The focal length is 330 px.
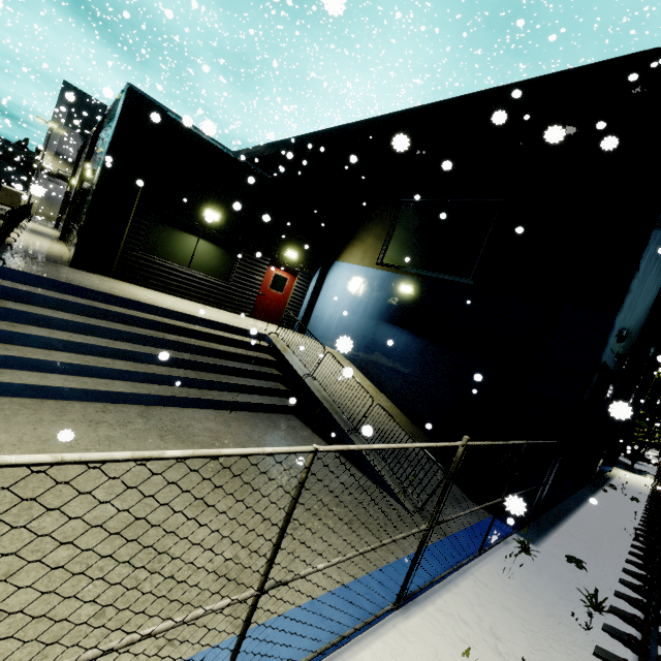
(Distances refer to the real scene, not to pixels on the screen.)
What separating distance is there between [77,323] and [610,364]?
51.6ft

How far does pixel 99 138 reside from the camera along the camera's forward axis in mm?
13898

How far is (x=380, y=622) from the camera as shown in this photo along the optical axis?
3.60 metres

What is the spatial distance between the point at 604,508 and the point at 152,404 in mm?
14542

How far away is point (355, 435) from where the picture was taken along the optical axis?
24.9ft

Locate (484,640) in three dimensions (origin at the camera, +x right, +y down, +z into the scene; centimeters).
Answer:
(182, 365, 389)

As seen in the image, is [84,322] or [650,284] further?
[650,284]

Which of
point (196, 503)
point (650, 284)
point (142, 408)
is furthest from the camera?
point (650, 284)

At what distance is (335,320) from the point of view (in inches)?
535

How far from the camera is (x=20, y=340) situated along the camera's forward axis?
5.64 meters

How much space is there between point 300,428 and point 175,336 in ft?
12.5

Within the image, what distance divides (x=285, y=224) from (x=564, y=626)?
1269 cm

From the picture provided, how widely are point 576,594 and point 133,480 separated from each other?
7209mm

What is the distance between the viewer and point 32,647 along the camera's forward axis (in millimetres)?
2326

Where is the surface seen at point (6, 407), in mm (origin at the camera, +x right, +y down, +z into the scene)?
(-4631, 1100, 4727)

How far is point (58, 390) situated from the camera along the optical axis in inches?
211

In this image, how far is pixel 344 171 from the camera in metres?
14.5

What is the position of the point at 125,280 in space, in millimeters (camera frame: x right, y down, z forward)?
(-6203, -1516, 10000)

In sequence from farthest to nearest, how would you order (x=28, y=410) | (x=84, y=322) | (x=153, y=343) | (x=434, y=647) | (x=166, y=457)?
(x=153, y=343) > (x=84, y=322) > (x=28, y=410) > (x=434, y=647) > (x=166, y=457)

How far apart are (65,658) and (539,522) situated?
366 inches

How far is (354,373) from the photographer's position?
11.6 metres

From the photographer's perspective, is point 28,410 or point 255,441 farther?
point 255,441

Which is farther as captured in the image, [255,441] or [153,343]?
[153,343]
